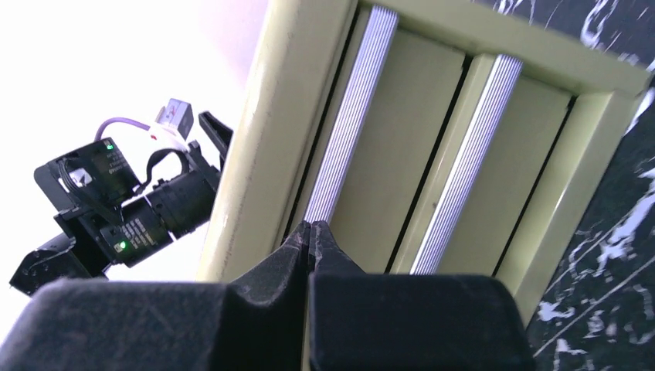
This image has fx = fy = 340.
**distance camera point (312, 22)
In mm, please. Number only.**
147

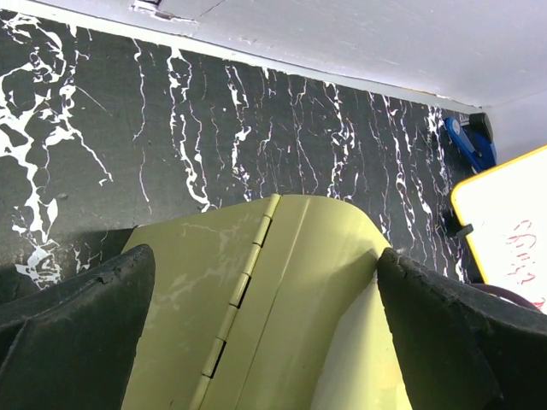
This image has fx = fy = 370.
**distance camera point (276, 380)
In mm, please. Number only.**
127

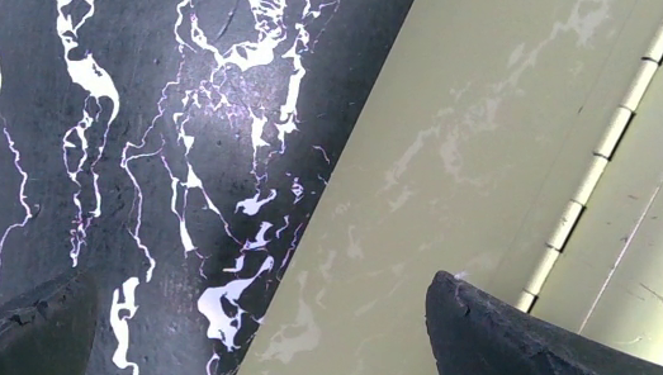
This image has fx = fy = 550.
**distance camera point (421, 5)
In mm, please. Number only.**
288

